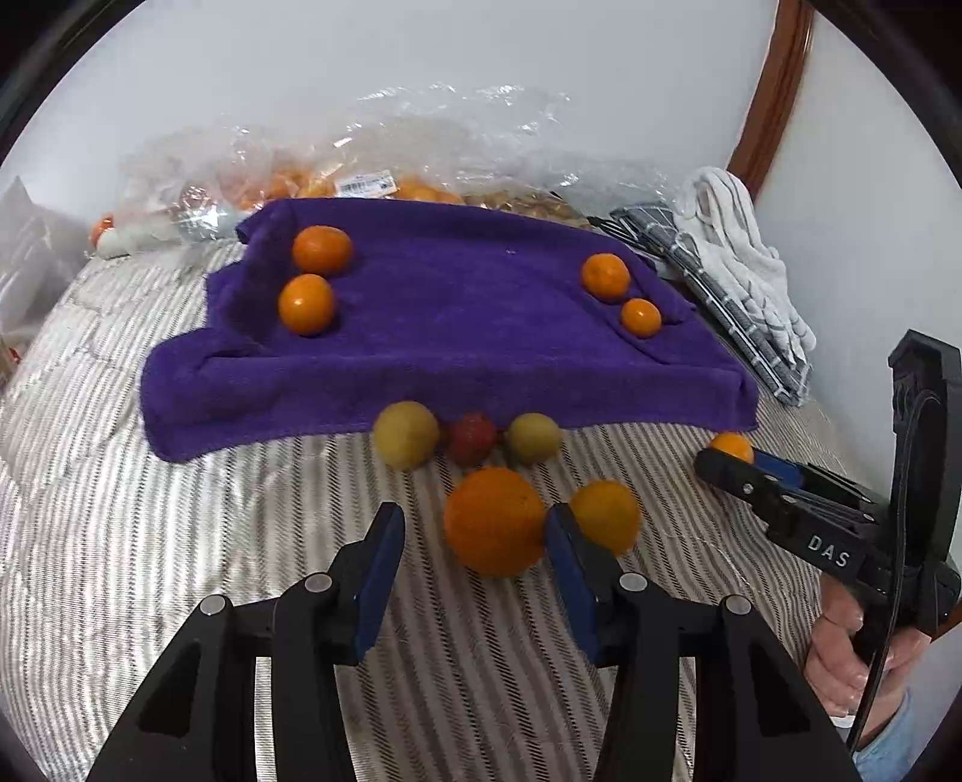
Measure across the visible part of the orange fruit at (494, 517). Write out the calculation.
True size ≈ 3.7 cm
Edge pixels: (490, 576), (498, 467)
Size in the image = √((498 - 490)² + (576 - 467)²) = 109 px
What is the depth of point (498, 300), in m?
0.251
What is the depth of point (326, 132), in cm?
28.9
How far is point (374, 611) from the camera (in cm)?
7.2
